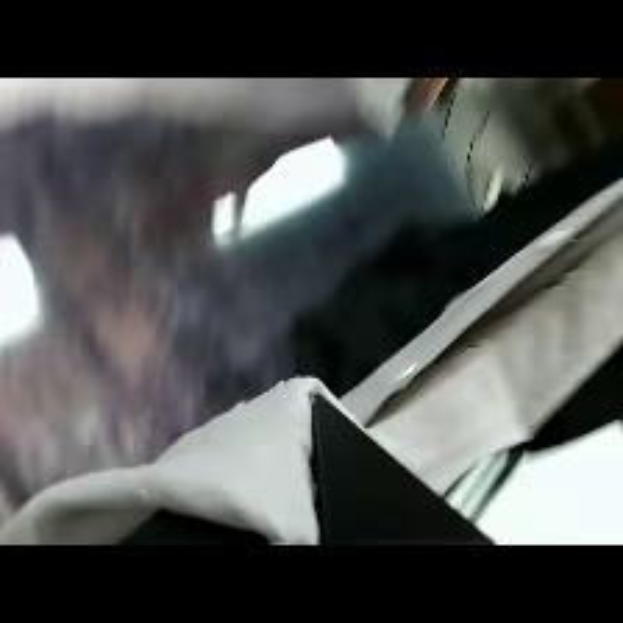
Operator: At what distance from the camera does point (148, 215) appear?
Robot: Somewhere near 65.8 centimetres.
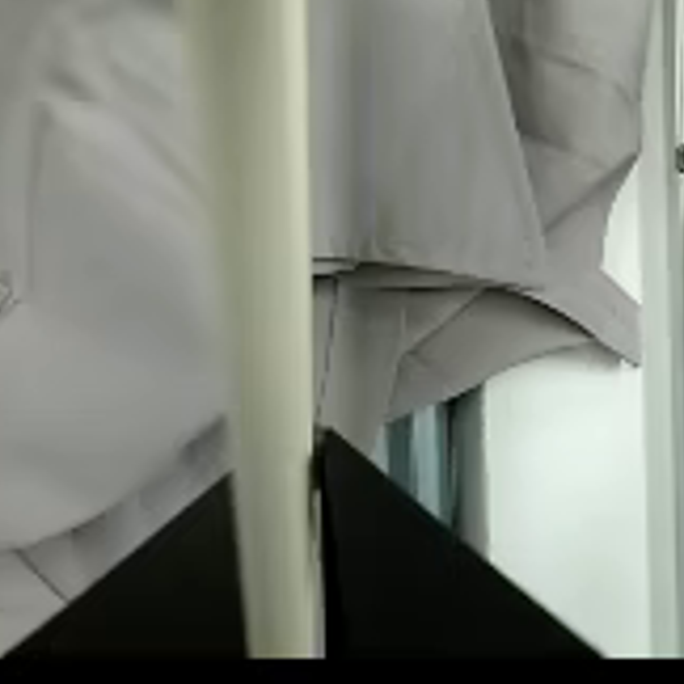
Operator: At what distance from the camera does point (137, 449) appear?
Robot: Somewhere near 23.7 centimetres.
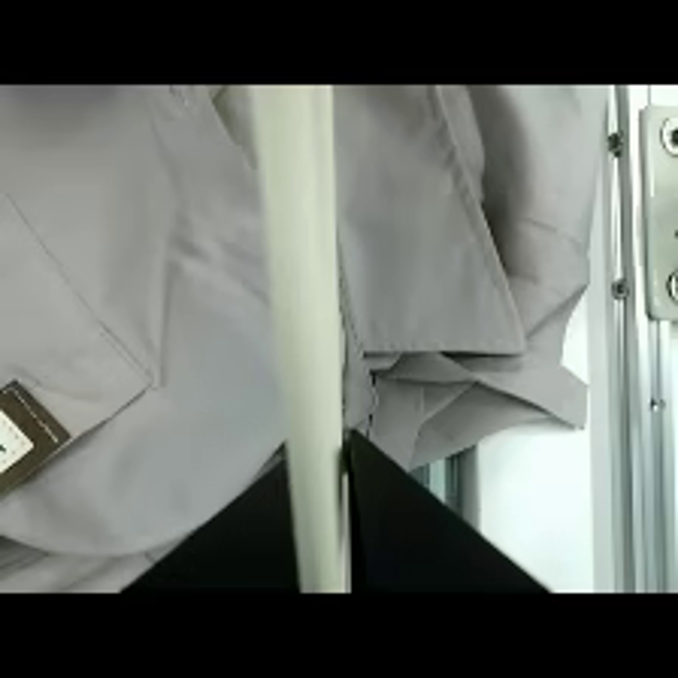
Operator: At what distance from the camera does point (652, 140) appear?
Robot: Somewhere near 33.5 centimetres.
